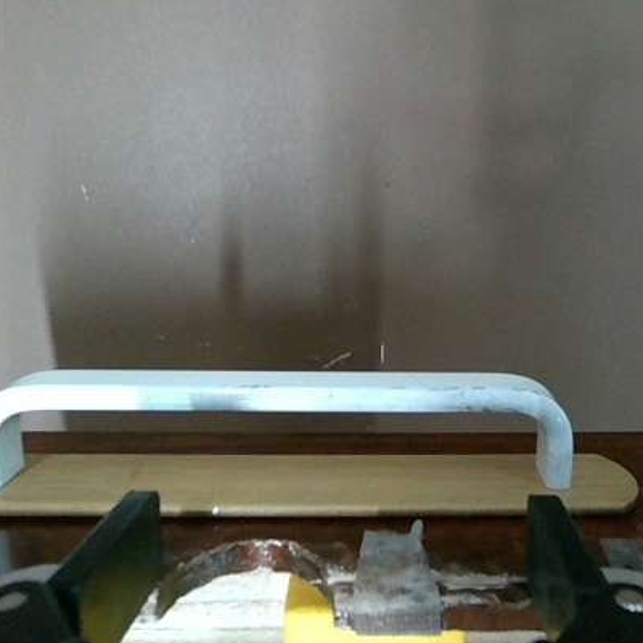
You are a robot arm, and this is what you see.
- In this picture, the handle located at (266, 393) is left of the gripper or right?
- Left
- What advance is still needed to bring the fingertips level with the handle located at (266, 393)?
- 0.028 metres
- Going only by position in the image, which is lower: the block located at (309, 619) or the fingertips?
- The block located at (309, 619)
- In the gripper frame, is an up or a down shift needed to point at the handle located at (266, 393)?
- Up
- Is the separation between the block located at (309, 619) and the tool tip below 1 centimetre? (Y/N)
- N
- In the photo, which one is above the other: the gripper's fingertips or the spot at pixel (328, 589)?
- The gripper's fingertips
